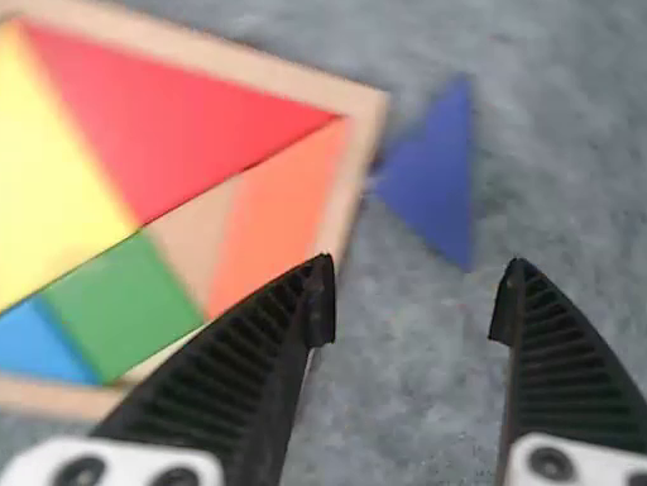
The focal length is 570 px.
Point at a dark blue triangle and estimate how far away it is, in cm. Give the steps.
Location: (435, 176)
Endpoints: (376, 171), (472, 172)
Size in pixels = sqrt((472 - 376)^2 + (172 - 171)^2) = 96 px
Real size: about 3.4 cm
Distance = focal length * real size / size in pixels = 570 * 3.4 / 96 = 20.2 cm
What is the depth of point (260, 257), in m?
0.188
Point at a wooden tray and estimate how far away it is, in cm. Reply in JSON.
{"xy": [363, 112], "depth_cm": 18.6}
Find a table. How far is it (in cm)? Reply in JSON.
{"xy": [618, 31], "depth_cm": 20.0}
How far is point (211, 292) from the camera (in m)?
0.189
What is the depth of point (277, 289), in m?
0.114
